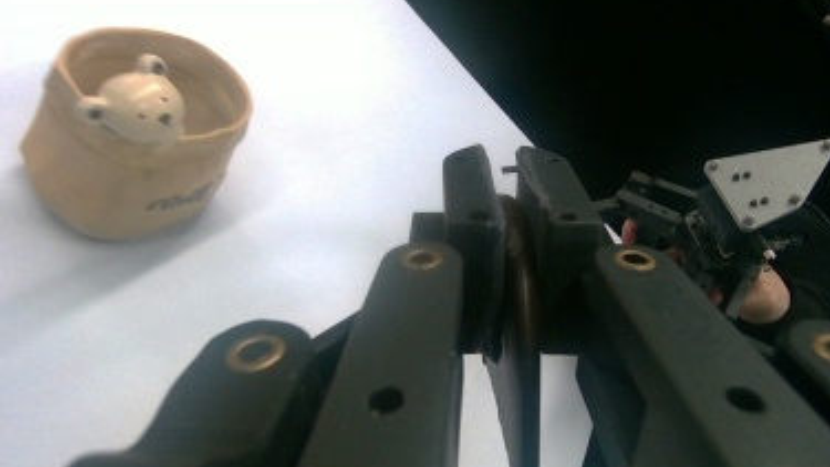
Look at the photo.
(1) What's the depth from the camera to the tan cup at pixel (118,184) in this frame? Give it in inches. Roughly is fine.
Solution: 8 in
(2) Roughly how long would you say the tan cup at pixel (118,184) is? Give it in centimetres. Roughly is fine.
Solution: 11 cm
